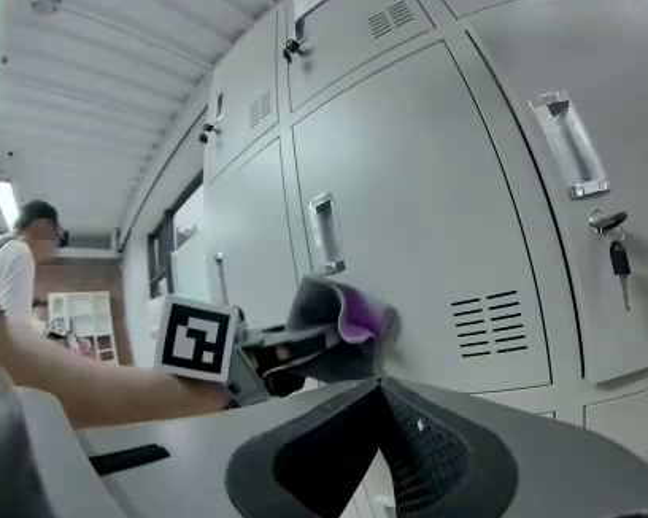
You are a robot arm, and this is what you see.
the depth at point (x=397, y=328)?
=> 0.251 metres
what depth is point (x=161, y=196) at
=> 2.682 metres
Pick the nearer of point (x=563, y=116) and point (x=418, y=134).
=> point (x=563, y=116)
What's the z-distance of point (x=175, y=305) from the camera?
=> 0.194 metres
